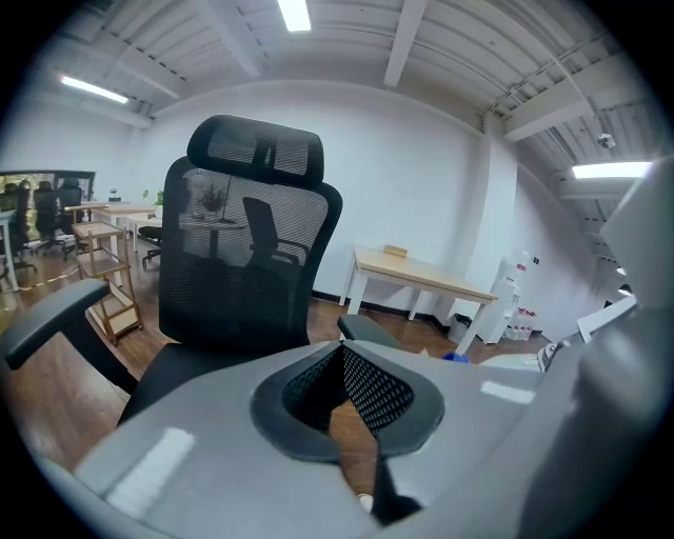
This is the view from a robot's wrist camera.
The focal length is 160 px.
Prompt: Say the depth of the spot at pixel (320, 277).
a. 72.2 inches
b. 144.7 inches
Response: a

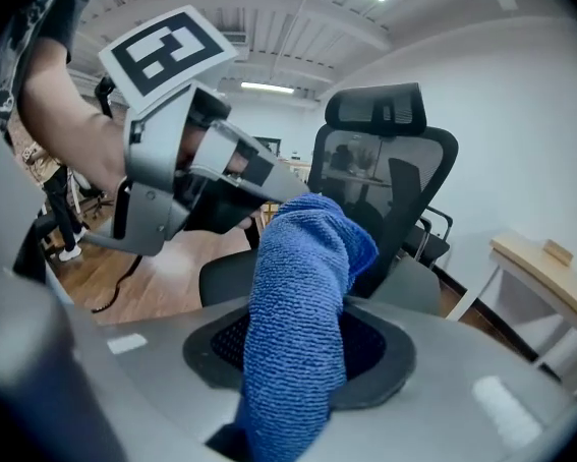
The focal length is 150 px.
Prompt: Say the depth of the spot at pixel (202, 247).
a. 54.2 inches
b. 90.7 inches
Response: a

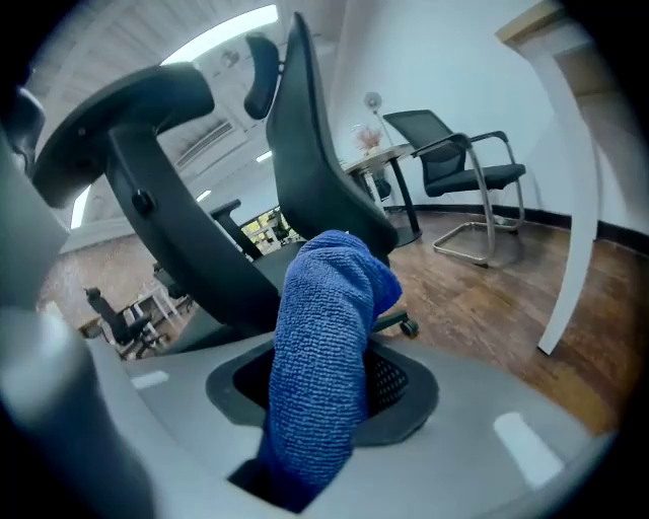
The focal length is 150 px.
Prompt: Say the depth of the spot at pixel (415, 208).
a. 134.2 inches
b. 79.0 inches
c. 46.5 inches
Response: b

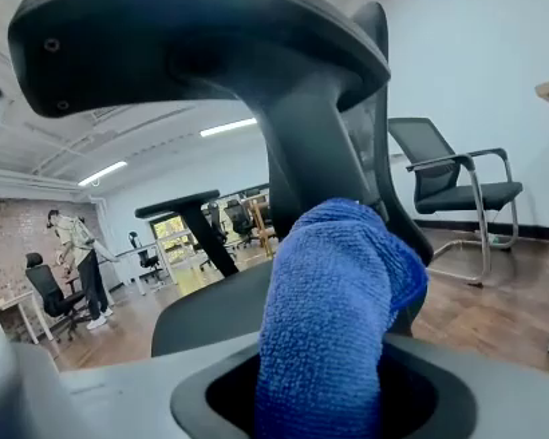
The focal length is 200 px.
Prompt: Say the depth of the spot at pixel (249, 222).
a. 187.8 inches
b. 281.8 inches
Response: a

